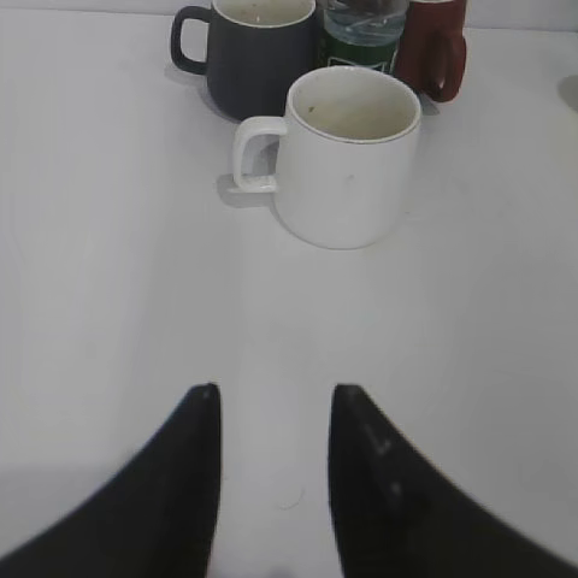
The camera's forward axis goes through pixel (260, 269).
### xyz of the cup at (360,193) relative to the camera, in millimetres, axes x right, y down, z forward.
(61, -45, 360)

### With x right, y down, z forward as the camera axes, give the position of the handle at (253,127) relative to the gripper's fingertips in millimetres.
(-7, -122, 245)

### How far is the bottle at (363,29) from the fingertips along the camera's axes (x right, y down, z forward)? Express x, y, z in millimetres as the signed offset from the fingertips to it.
(69, -202, 298)

